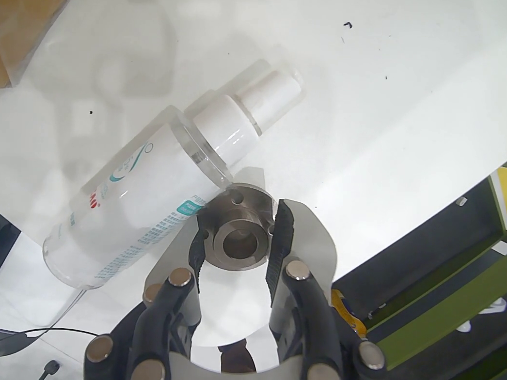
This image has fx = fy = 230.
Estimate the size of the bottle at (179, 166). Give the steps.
Real span ≈ 13.6 cm
Edge pixels: (64, 282), (277, 69)
Span in pixels = √((277 - 64)² + (282 - 69)²) = 301 px
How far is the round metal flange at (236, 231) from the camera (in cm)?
12.4
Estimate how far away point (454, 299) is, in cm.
45.7
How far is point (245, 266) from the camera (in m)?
0.128
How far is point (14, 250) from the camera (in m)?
0.423
